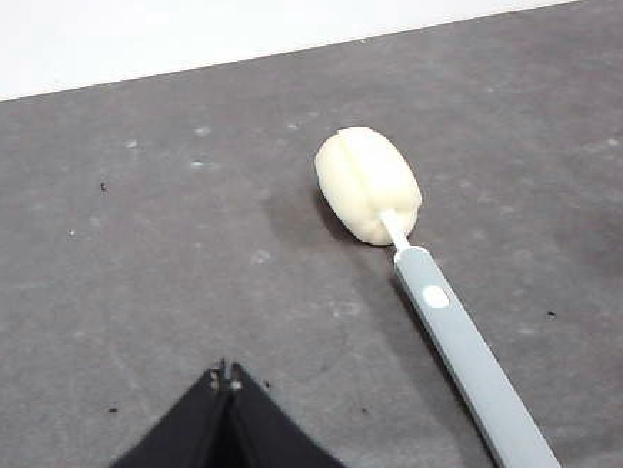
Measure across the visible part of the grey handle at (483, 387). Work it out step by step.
Actual span ≈ 1.9 cm
Edge pixels: (464, 398), (505, 376)
Span in pixels = √((505 - 464)² + (398 - 376)²) = 47 px
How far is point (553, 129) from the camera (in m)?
0.504
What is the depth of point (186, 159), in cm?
54.0
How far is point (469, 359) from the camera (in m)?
0.277
